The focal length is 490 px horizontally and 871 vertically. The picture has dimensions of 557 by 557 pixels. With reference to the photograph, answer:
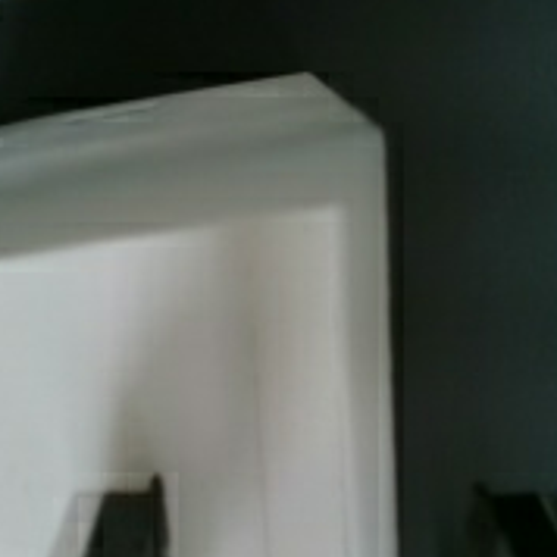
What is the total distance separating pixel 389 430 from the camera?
188 mm

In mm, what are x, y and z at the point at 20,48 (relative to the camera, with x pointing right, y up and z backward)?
(-86, 43, -166)

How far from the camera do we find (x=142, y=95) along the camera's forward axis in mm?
169

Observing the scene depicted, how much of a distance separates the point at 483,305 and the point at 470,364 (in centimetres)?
1.4

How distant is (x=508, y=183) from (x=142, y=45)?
0.428 ft

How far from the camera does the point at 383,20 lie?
16.8 centimetres

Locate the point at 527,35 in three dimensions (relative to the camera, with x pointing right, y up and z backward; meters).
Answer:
(0.085, 0.047, -0.169)

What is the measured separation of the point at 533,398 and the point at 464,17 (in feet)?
0.28

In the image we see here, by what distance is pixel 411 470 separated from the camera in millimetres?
191

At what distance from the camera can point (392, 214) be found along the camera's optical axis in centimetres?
17.7

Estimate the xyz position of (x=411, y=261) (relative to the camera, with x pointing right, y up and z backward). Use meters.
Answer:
(0.048, 0.004, -0.179)

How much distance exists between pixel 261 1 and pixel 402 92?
5.2 cm

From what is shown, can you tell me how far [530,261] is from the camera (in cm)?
18.0

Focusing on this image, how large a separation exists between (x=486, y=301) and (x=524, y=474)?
0.04 m

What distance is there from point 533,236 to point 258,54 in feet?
0.35

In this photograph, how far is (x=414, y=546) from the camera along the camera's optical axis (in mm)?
196

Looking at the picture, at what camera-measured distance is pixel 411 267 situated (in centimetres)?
18.0

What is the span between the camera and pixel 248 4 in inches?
6.53
